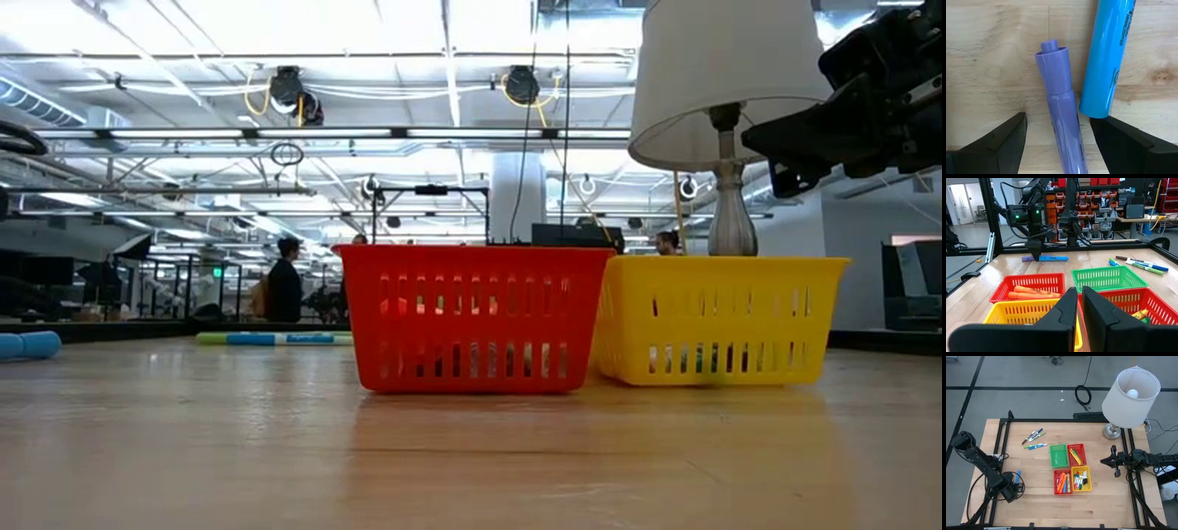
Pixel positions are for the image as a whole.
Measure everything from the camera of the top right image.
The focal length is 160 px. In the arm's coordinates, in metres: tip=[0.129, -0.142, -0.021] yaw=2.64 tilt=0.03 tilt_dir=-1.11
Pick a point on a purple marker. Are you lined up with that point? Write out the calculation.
Purple marker: at (1059, 104)
Going straight down, the gripper lands at: (1057, 115)
Gap right in the image ≈ -0.001 m
Gap up in the image ≈ 0.020 m
Image right, in the arm's axes = (cos(yaw), sin(yaw)) = (cos(2.64), sin(2.64)) = (-0.877, 0.481)
Image up, in the arm's axes = (-sin(yaw), cos(yaw)) = (-0.481, -0.877)
Move = gap right · image right + gap up · image up = -0.001 · (-0.877, 0.481) + 0.020 · (-0.481, -0.877) = (-0.009, -0.018) m
Target = tip + move = (0.129, -0.142) + (-0.009, -0.018) = (0.120, -0.160) m
Length of the move = √((-0.009)² + (-0.018)²) = 0.02012 m
Lined up (within 0.02 m)? 0.02012 ≥ 0.02, so no
